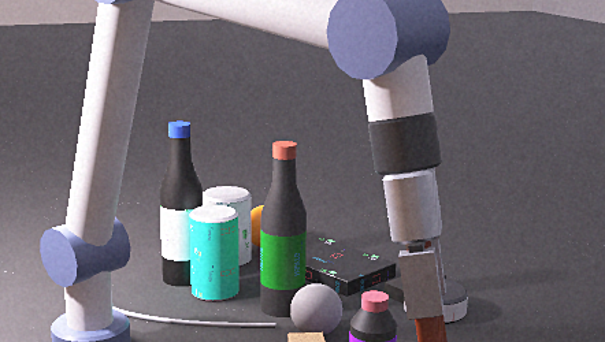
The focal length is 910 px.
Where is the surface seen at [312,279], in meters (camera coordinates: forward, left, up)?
(1.323, -0.015, -0.159)

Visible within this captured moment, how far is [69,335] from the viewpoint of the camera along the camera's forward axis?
3.522 ft

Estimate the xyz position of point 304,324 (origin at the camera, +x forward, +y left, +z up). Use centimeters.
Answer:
(113.0, -0.3, -19.2)

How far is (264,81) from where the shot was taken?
9.331ft

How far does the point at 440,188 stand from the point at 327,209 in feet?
0.89

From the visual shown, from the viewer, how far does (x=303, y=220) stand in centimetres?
118.7

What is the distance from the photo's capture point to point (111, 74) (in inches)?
37.49

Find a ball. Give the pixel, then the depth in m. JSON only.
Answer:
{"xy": [316, 309], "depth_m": 1.123}

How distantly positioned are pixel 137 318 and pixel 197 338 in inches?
3.93

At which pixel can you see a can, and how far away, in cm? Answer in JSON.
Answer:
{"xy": [214, 253], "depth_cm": 123.1}

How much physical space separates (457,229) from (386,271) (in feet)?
0.91

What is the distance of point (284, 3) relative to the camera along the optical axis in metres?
0.78

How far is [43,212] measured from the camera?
1.61m

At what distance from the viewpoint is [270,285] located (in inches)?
47.33

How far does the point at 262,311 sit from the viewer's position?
1228 millimetres
